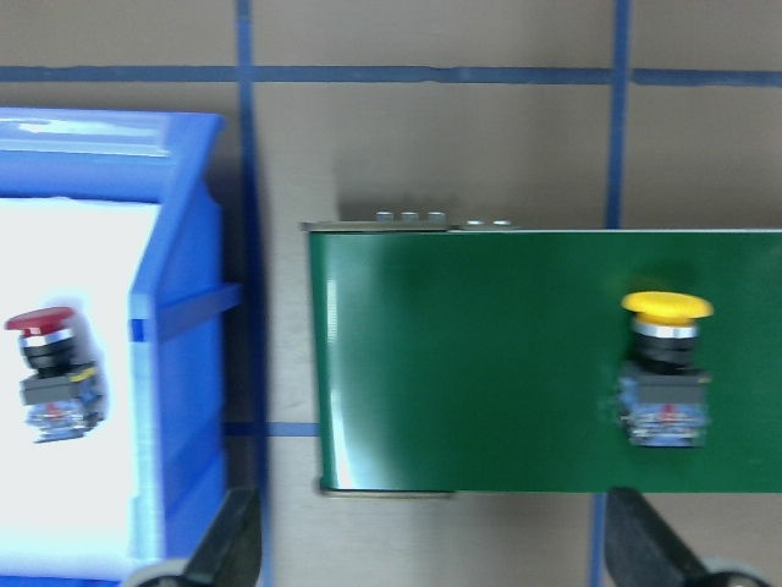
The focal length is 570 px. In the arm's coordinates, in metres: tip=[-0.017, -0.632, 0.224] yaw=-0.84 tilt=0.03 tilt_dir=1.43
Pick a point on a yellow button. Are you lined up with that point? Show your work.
Yellow button: pixel (666, 308)
Spot straight below the gripper: (424, 371)
Gap right in the image ≈ 0.126 m
Gap up in the image ≈ 0.035 m
Image right, in the arm's axes = (cos(yaw), sin(yaw)) = (cos(-0.84), sin(-0.84)) = (0.667, -0.745)
Image up, in the arm's axes = (-sin(yaw), cos(yaw)) = (0.745, 0.667)
Move = gap right × image right + gap up × image up = 0.126 × (0.667, -0.745) + 0.035 × (0.745, 0.667) = (0.110, -0.071) m
Goal = tip + move = (-0.017, -0.632) + (0.110, -0.071) = (0.093, -0.703) m
Distance to move = √(0.110² + (-0.071)²) = 0.131 m
Lined up (within 0.02 m)? 0.131 ≥ 0.02, so no
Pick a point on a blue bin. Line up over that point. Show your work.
Blue bin: pixel (75, 153)
Spot straight below the gripper: (424, 371)
Gap right in the image ≈ -0.190 m
Gap up in the image ≈ 0.126 m
Image right, in the arm's axes = (cos(yaw), sin(yaw)) = (cos(-0.84), sin(-0.84)) = (0.667, -0.745)
Image up, in the arm's axes = (-sin(yaw), cos(yaw)) = (0.745, 0.667)
Move = gap right × image right + gap up × image up = -0.190 × (0.667, -0.745) + 0.126 × (0.745, 0.667) = (-0.033, 0.226) m
Goal = tip + move = (-0.017, -0.632) + (-0.033, 0.226) = (-0.050, -0.406) m
Distance to move = √((-0.033)² + 0.226²) = 0.228 m
Lined up before moving (within 0.02 m)? 0.228 ≥ 0.02, so no
